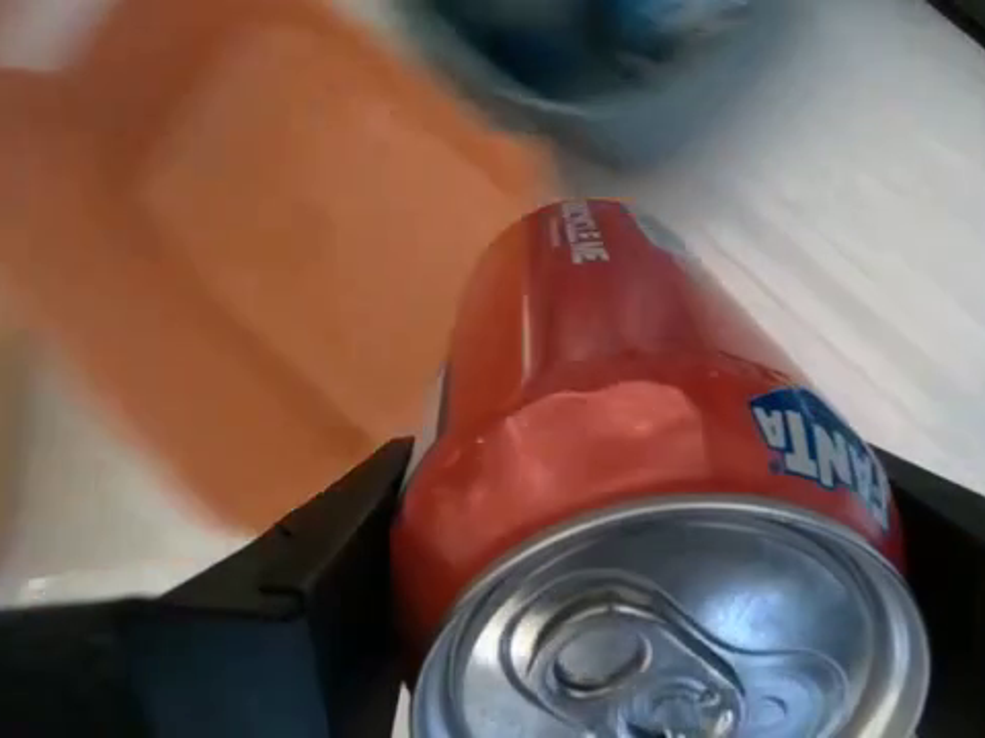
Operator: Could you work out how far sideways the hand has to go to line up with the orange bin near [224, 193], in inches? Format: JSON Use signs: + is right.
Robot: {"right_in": -8.5}
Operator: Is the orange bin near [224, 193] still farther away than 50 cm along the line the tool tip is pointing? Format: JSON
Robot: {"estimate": false}
